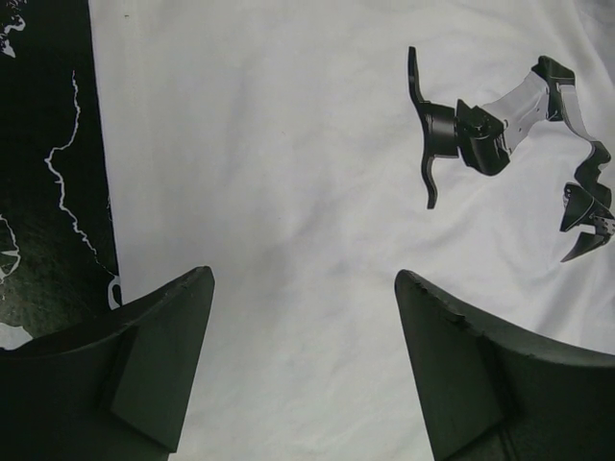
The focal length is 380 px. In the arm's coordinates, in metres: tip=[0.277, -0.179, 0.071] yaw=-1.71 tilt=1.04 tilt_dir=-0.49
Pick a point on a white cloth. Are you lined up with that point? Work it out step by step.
White cloth: pixel (263, 136)
Spot straight below the gripper: (247, 276)
Offset right in the image: about 0.006 m
Offset up in the image: about 0.077 m
Image right, in the arm's axes = (cos(yaw), sin(yaw)) = (cos(-1.71), sin(-1.71)) = (-0.139, -0.990)
Image up, in the arm's axes = (-sin(yaw), cos(yaw)) = (0.990, -0.139)
Move = offset right * image right + offset up * image up = 0.006 * (-0.139, -0.990) + 0.077 * (0.990, -0.139) = (0.075, -0.017) m
Target = tip + move = (0.277, -0.179) + (0.075, -0.017) = (0.352, -0.196) m
Distance to move = sqrt(0.075^2 + (-0.017)^2) = 0.077 m
Lined up (within 0.02 m)? 0.077 >= 0.02, so no
